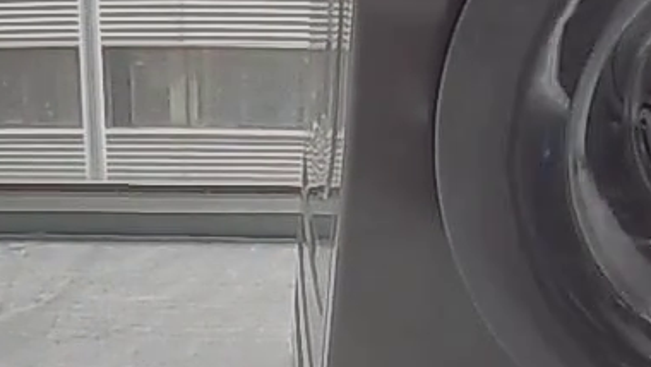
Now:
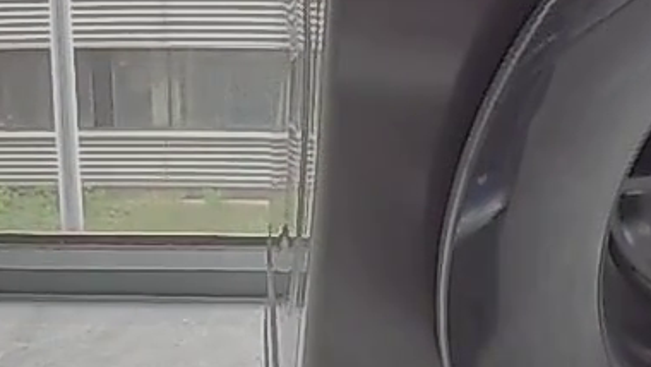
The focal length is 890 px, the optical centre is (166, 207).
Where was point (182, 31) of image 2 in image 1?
[212, 1]
